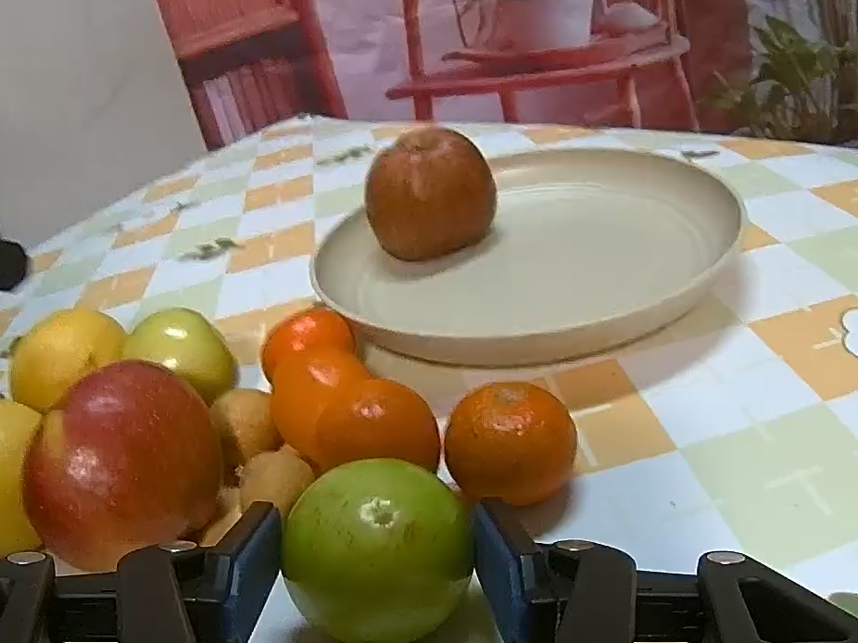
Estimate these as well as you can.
If the photo were flipped upside down, which of the brown apple or the green fruit seen at (377, 550) would end up nearer the bottom edge?
Answer: The brown apple.
Applying a synthetic depth-of-field filter focused right near the lens, which would lose more detail, the brown apple or the green fruit seen at (377, 550)?
Answer: The brown apple.
